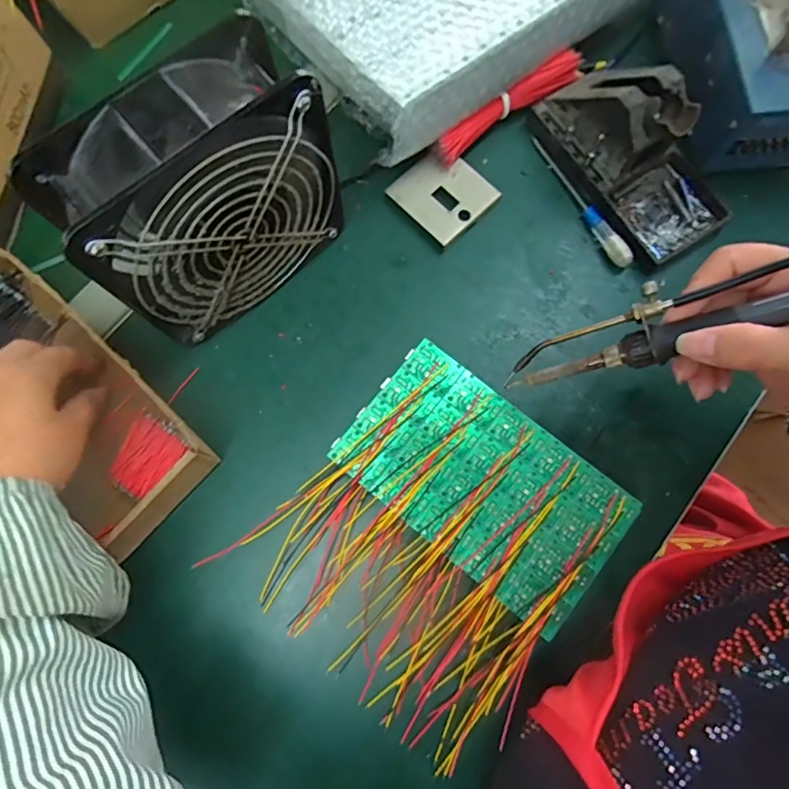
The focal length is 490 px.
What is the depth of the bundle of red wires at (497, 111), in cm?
38.1
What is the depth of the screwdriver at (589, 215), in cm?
38.0
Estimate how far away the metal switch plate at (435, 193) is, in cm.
37.9
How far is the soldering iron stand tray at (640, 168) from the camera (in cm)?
35.8
